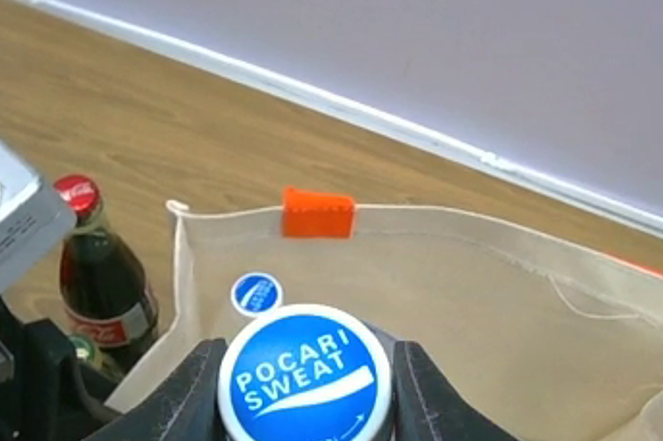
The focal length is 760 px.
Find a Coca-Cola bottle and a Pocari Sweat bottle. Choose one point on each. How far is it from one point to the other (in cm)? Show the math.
Coca-Cola bottle: pixel (103, 284), depth ≈ 46.6 cm
Pocari Sweat bottle: pixel (305, 388), depth ≈ 12.5 cm
Offset across the image ≈ 14.2 cm
Depth offset = 46.6 − 12.5 = 34.1 cm
Straight-line distance = √(offset across the image² + depth offset²) = √(14.2² + 34.1²) = 36.9 cm
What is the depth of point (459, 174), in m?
0.769
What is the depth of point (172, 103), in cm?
78.1
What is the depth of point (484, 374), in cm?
53.6
